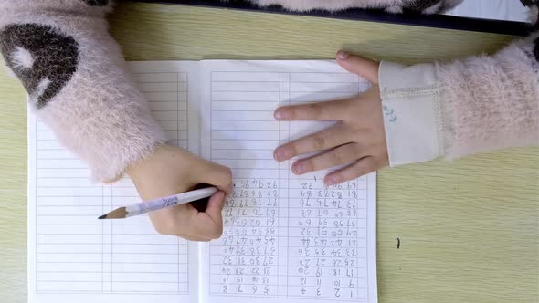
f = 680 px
**Question:** How wide should I open the fingers to get around the pencil near (159, 203) (centimetres)? Digits only.
**Answer:** 0.7

**Question:** How far would I have to move to get from the white knit cuff near (411, 112) to the pencil near (159, 203) in a straight line (centimetres)? Digits only.
**Answer:** 20.1

**Question:** Range to the pencil near (159, 203) (centimetres)? Digits only.
**Answer:** 49.2

**Question:** Can you tell how far the white knit cuff near (411, 112) is from the camera (centimetres)? Digits only.
**Answer:** 52.0

**Question:** I'm curious how long the white knit cuff near (411, 112) is. Report lengths in centimetres. Digits only.
**Answer:** 7.4

